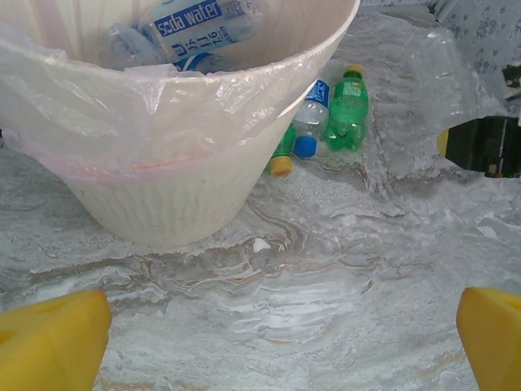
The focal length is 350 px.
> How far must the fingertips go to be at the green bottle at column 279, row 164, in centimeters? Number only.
36.4
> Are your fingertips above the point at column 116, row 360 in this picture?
yes
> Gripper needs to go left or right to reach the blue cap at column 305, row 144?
right
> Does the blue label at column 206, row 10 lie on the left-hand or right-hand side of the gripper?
left
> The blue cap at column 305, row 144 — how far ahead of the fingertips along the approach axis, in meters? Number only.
0.393
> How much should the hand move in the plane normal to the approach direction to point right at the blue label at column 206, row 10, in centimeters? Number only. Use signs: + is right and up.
[-6.8, 7.4]
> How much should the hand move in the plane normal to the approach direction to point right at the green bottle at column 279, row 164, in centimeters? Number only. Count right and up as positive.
[-0.2, -10.7]
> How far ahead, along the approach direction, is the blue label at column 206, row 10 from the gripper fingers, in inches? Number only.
10.9
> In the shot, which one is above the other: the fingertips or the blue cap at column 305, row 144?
the blue cap at column 305, row 144
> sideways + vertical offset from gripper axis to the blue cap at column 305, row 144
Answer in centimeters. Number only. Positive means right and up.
[3.3, -9.6]
